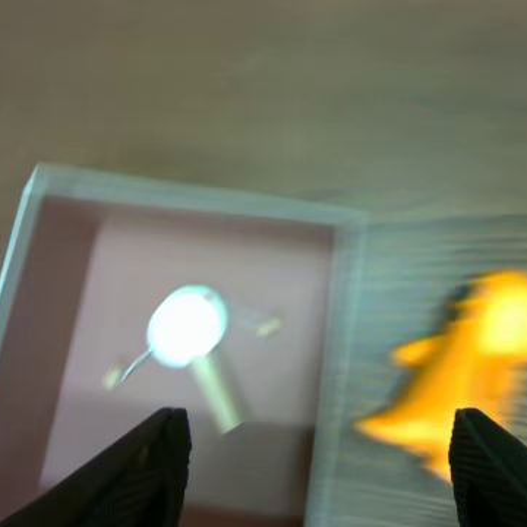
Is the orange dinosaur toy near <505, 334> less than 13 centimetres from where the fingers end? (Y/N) N
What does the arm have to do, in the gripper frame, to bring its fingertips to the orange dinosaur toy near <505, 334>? right by 11.7 centimetres; down by 8.8 centimetres; forward by 17.2 centimetres
